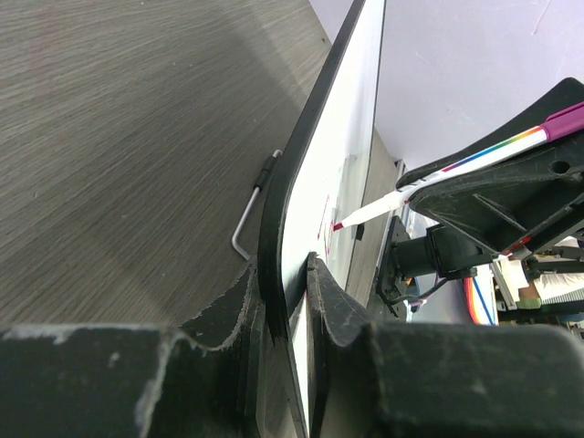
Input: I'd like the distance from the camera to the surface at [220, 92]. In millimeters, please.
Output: ~376 millimetres
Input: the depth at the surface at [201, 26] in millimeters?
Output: ~382 millimetres
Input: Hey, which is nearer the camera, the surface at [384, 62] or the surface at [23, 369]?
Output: the surface at [23, 369]
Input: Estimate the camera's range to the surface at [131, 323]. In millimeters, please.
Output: ~234 millimetres
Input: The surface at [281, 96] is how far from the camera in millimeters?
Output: ~477 millimetres
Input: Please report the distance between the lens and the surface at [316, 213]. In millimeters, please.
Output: ~158 millimetres
